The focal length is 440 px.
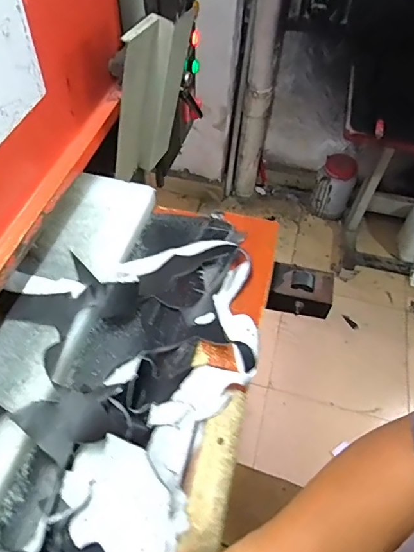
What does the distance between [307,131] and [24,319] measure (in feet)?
5.801

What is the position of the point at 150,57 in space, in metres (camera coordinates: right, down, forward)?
(-0.086, -0.332, 0.652)

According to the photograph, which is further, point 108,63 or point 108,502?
point 108,63

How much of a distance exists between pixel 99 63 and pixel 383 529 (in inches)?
27.70

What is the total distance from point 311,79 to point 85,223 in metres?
1.503

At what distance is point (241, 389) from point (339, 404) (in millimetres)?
1196

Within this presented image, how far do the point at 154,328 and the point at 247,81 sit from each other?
57.82 inches

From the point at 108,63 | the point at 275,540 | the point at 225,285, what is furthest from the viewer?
the point at 108,63

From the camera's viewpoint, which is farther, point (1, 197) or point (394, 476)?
point (1, 197)

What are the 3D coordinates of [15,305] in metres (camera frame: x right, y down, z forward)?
(-0.247, 0.037, 0.560)

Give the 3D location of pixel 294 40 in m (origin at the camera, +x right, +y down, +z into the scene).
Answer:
(0.345, -0.929, 1.700)

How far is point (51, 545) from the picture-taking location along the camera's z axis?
427 millimetres

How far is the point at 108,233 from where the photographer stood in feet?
2.160

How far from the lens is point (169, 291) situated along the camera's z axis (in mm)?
609

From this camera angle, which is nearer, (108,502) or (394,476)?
(394,476)

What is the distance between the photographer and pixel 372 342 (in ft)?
5.675

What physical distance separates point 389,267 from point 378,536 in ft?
5.764

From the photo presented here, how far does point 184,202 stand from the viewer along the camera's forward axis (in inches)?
87.60

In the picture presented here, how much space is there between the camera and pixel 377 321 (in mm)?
1787

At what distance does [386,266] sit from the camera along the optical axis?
1.931m

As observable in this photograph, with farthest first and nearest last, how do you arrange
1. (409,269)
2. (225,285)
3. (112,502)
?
(409,269) → (225,285) → (112,502)

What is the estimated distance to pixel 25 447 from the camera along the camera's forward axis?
0.462 m

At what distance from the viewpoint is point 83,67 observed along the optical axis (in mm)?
646
